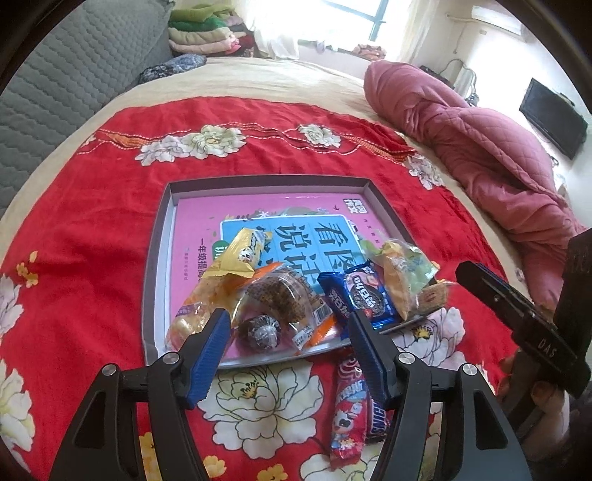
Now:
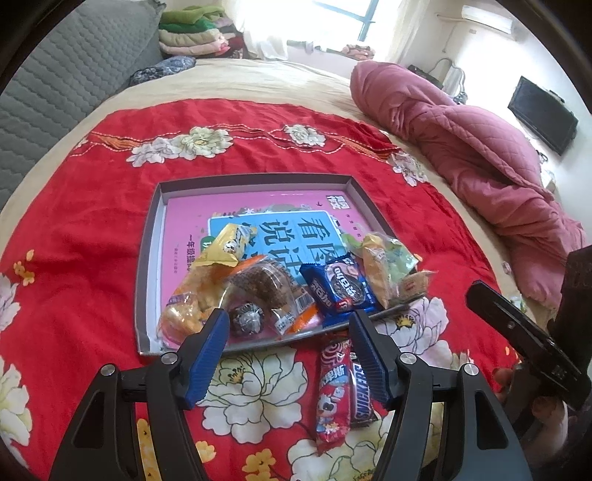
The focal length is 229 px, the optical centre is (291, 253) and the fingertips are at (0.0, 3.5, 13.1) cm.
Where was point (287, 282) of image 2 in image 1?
[306, 294]
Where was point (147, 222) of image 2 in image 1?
[156, 224]
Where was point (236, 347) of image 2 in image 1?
[249, 361]
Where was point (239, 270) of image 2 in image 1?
[255, 279]
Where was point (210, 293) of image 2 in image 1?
[223, 304]
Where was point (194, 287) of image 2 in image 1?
[206, 297]
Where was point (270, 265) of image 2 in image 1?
[287, 274]
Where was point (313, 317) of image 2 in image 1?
[330, 329]
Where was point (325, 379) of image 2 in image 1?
[342, 395]
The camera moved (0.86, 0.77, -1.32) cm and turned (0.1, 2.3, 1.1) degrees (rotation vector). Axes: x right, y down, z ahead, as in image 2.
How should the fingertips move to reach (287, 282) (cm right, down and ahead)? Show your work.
Match in image 1: (306, 294)
Lens distortion: small
Without the rotation = (306, 294) rotated by (-0.1, -2.3, -1.1) degrees = (298, 294)
Shift in y = 294 - 282 = 12 px
Pixels from centre = 294 - 253 = 41 px
Depth = (focal length * move down - pixels from centre * move ahead) / shift = (229 * 0.77 - 41 * (-1.32)) / 12 = (176.33 - (-54.12)) / 12 = 230.45 / 12 = 19.2 cm
Right of the camera = (x - centre x) * depth / focal length = (287 - 291) * 19.2 / 229 = -0.3 cm
Down from the camera = (y - centre y) * depth / focal length = (282 - 253) * 19.2 / 229 = 2.4 cm
From the fingertips = (right, down, depth) - fingertips = (-0.3, 2.4, 19.2) - (0.0, 3.5, 13.1) = (-0.3, -1.1, 6.1) cm
Would closing now pinch that exact spot? no
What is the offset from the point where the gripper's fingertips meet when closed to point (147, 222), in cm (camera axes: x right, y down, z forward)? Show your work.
Match in image 1: (156, 224)
Lens distortion: too large to triangulate
Depth ~ 21.9 cm
Right of the camera ~ -16.2 cm
Down from the camera ~ -3.5 cm
From the fingertips = (right, down, depth) - fingertips = (-16.2, -3.5, 21.9) - (0.0, 3.5, 13.1) = (-16.2, -7.0, 8.8) cm
Would closing now pinch that exact spot? no
